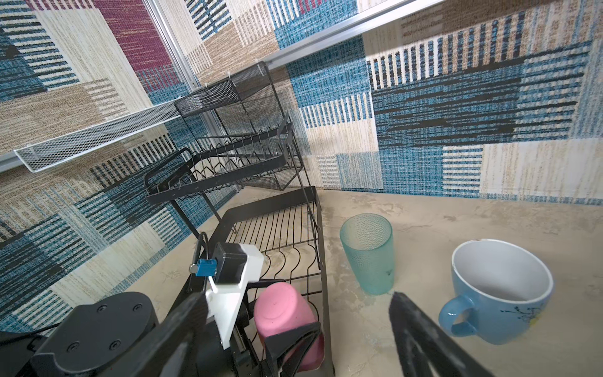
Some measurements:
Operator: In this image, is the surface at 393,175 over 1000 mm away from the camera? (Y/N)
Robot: N.
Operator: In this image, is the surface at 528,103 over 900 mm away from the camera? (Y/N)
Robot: N.
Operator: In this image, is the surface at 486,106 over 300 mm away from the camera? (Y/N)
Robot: Y.
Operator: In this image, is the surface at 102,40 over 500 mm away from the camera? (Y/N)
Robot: Y.
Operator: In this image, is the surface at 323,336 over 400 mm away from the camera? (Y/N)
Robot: N.
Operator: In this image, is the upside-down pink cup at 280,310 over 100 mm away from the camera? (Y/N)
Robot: Y.
